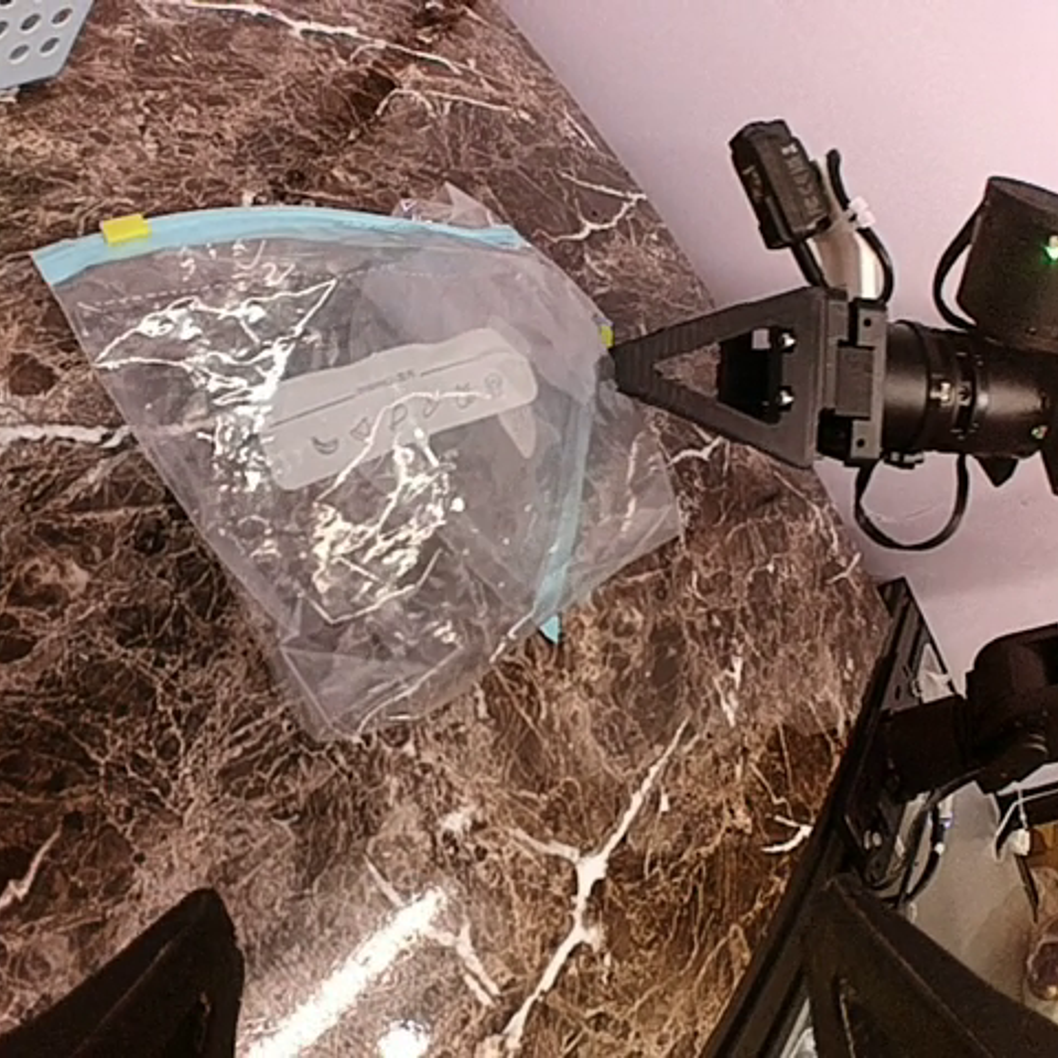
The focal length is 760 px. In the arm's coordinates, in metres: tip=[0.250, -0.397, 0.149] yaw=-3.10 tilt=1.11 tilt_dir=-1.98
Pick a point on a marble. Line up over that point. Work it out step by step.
Marble: pixel (538, 869)
Going straight down, the gripper lands at: (205, 912)
Error right in the image ≈ 0.125 m
Error up in the image ≈ 0.023 m
Image right, in the arm's axes = (cos(yaw), sin(yaw)) = (cos(-3.10), sin(-3.10)) = (-0.999, -0.042)
Image up, in the arm's axes = (-sin(yaw), cos(yaw)) = (0.042, -0.999)
Move = error right * image right + error up * image up = 0.125 * (-0.999, -0.042) + 0.023 * (0.042, -0.999) = (-0.124, -0.028) m
Goal = tip + move = (0.250, -0.397) + (-0.124, -0.028) = (0.126, -0.425) m
Distance to move = sqrt((-0.124)^2 + (-0.028)^2) = 0.127 m
Lined up to begin with (within 0.02 m)? 0.127 >= 0.02, so no
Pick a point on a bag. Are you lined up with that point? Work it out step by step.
Bag: pixel (362, 395)
Going straight down, the gripper lands at: (205, 912)
Error right in the image ≈ 0.018 m
Error up in the image ≈ 0.165 m
Image right, in the arm's axes = (cos(yaw), sin(yaw)) = (cos(-3.10), sin(-3.10)) = (-0.999, -0.042)
Image up, in the arm's axes = (-sin(yaw), cos(yaw)) = (0.042, -0.999)
Move = error right * image right + error up * image up = 0.018 * (-0.999, -0.042) + 0.165 * (0.042, -0.999) = (-0.011, -0.166) m
Goal = tip + move = (0.250, -0.397) + (-0.011, -0.166) = (0.239, -0.563) m
Distance to move = sqrt((-0.011)^2 + (-0.166)^2) = 0.166 m
Lined up (within 0.02 m)? 0.166 >= 0.02, so no
